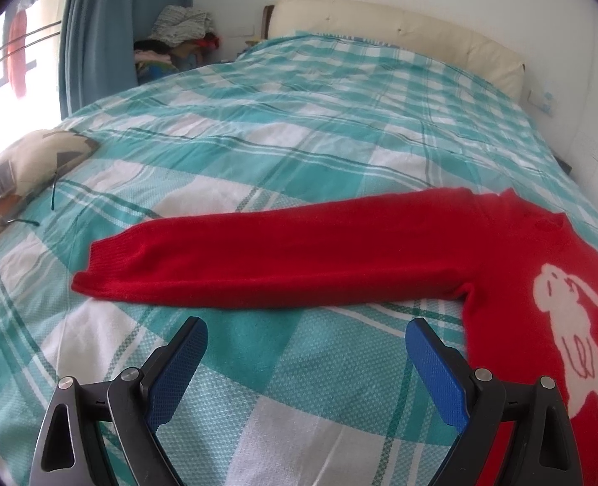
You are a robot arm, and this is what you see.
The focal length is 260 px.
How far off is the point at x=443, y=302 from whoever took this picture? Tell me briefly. Roughly 179 mm from the viewpoint.
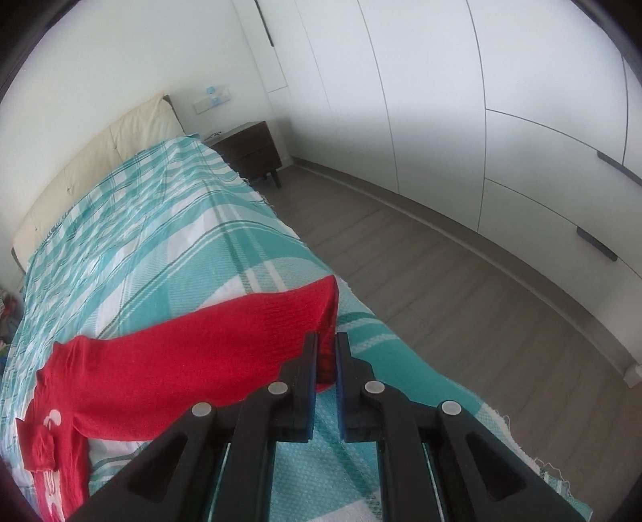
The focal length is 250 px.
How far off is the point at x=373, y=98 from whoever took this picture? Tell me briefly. Roughly 725 mm from the viewpoint.
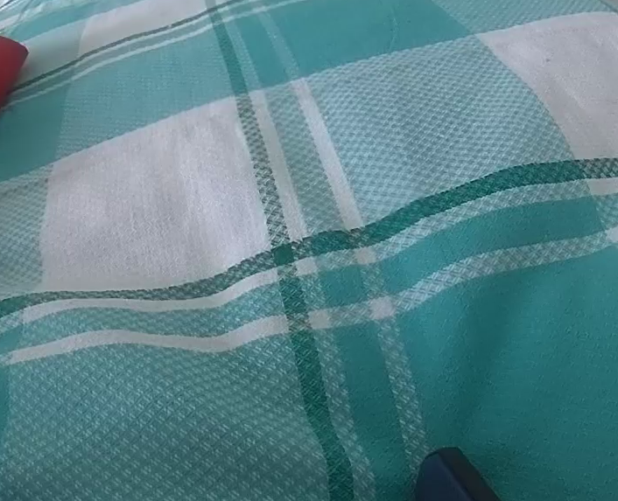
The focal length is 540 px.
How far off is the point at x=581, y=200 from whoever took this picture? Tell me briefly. Roughly 138 mm from the viewpoint.
